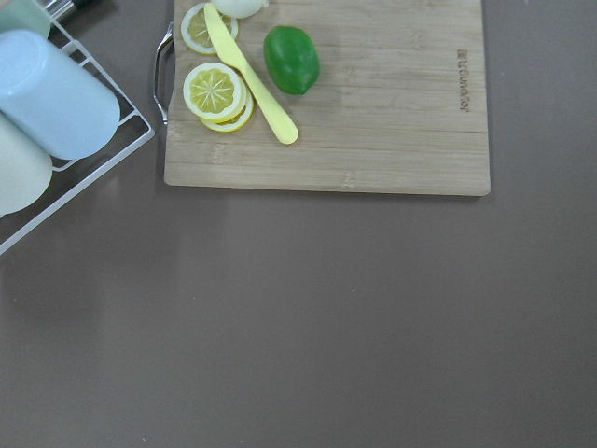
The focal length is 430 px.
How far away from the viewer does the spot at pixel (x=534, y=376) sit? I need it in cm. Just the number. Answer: 43.0
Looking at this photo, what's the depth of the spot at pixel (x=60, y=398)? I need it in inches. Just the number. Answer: 16.5
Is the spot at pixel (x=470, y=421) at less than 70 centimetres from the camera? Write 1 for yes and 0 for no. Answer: 1
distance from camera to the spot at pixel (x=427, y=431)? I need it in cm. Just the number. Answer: 42.1
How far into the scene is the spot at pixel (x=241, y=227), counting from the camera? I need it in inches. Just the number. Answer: 17.5
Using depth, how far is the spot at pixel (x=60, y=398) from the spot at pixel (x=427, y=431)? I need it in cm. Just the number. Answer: 35.7
